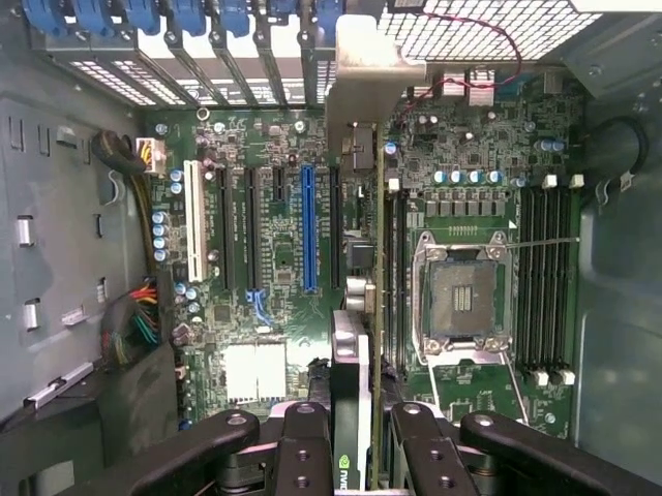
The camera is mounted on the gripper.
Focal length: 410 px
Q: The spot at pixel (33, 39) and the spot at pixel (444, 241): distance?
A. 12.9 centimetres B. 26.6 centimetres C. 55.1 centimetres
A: B
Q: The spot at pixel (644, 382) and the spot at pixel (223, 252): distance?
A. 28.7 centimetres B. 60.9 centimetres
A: A
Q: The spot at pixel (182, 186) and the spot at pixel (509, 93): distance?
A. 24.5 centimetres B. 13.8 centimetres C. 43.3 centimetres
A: A
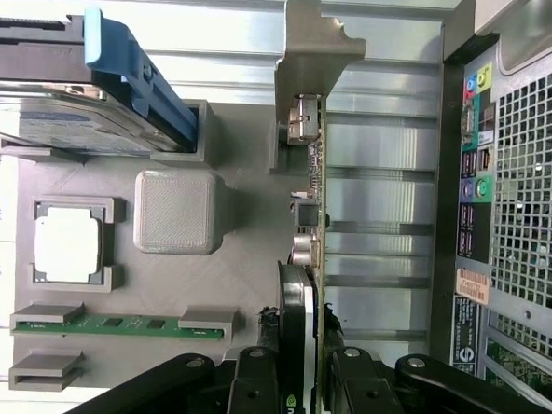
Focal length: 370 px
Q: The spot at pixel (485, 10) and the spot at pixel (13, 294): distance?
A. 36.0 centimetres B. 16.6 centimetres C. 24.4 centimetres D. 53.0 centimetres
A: A
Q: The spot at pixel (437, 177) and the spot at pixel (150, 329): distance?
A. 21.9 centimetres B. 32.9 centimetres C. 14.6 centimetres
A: A
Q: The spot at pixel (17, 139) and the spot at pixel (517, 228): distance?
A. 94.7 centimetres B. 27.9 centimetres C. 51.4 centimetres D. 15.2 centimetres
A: B
